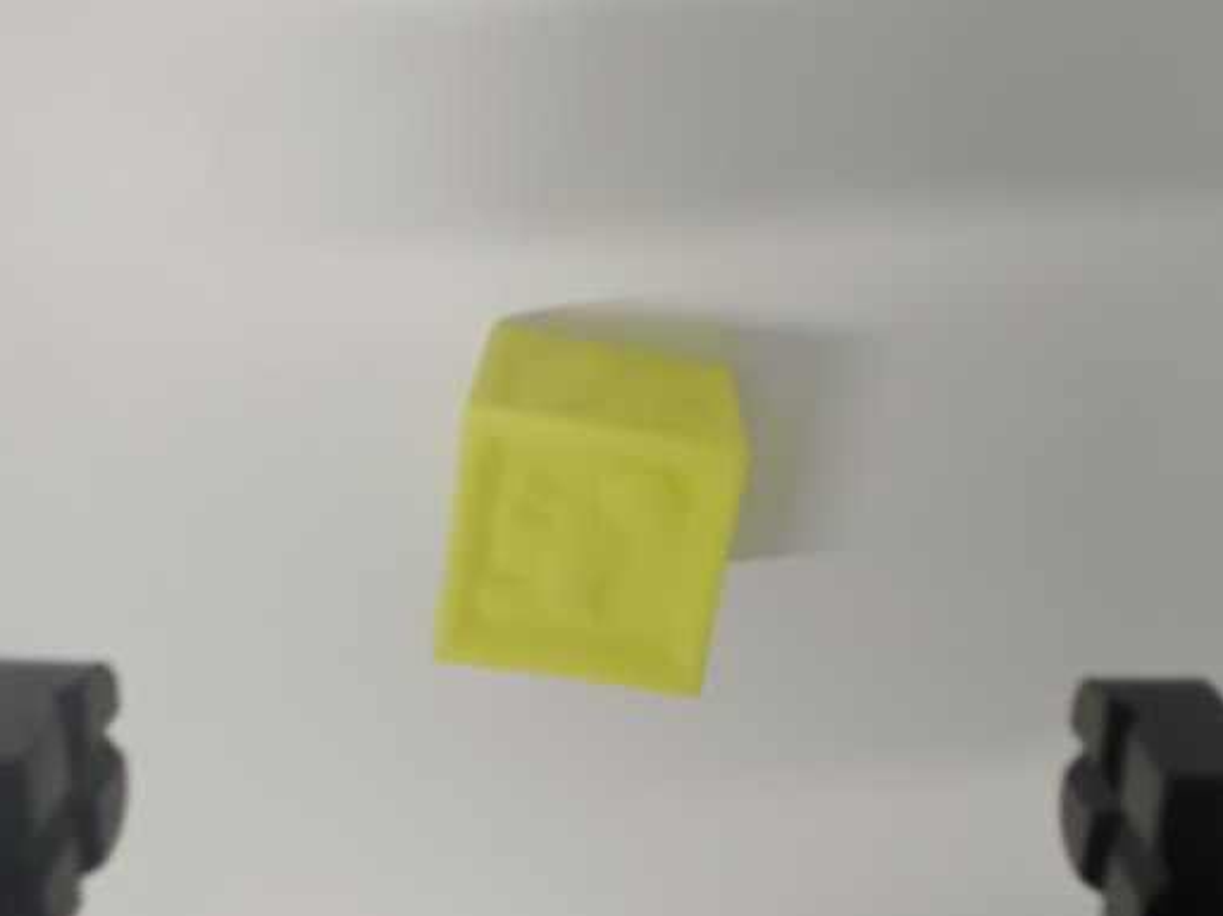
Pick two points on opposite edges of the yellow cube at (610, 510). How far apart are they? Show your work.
Actual size ≈ 5.2 cm
Edge pixels: (458, 489), (732, 528)
Size in pixels = √((732 - 458)² + (528 - 489)²) = 277 px
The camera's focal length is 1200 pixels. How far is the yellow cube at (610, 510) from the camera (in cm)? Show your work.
Depth = focal length × actual size / size in pixels = 1200 × 5.2 / 277 = 22.5 cm
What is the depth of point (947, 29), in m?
0.252
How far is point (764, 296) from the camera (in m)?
0.269
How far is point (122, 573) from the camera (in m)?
0.293
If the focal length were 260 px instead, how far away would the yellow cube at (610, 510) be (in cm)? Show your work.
Depth = focal length × actual size / size in pixels = 260 × 5.2 / 277 = 4.9 cm
